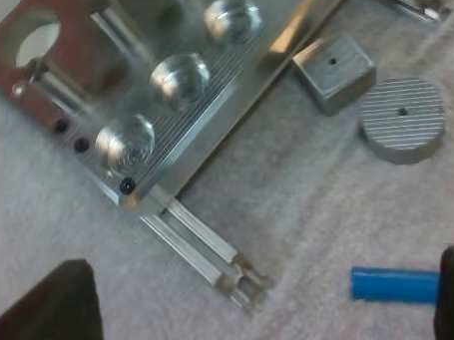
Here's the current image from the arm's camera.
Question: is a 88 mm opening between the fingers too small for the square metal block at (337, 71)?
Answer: No.

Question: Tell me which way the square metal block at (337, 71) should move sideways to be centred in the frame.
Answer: left

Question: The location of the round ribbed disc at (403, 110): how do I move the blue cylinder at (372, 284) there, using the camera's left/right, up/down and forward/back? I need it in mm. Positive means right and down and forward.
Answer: [24, -100, 23]

